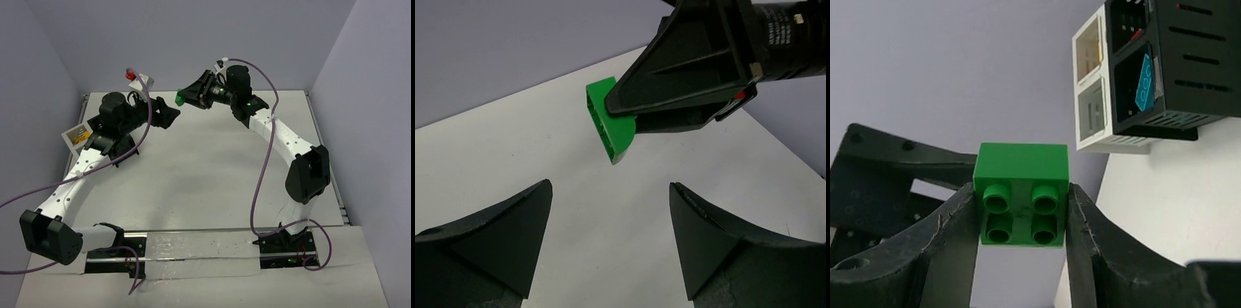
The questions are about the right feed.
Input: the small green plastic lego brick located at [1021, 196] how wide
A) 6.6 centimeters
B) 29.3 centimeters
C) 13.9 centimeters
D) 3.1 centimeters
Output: D
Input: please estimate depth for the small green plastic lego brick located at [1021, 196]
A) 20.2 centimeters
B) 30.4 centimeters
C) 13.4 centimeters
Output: C
